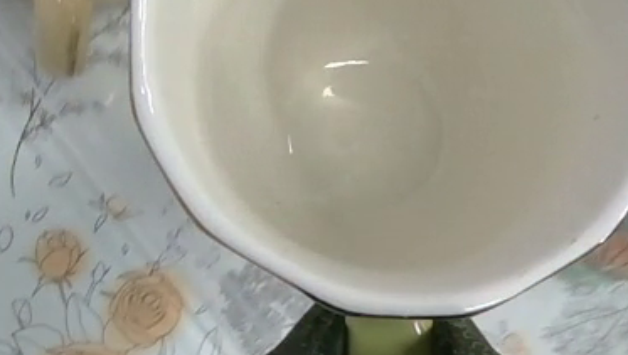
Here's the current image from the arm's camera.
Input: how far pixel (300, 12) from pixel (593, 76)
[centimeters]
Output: 5.2 centimeters
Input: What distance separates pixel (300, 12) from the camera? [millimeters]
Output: 130 millimeters
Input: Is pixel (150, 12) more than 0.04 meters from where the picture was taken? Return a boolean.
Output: true
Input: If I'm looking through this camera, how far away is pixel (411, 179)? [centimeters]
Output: 13.0 centimeters
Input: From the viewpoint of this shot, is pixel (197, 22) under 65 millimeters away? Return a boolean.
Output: false
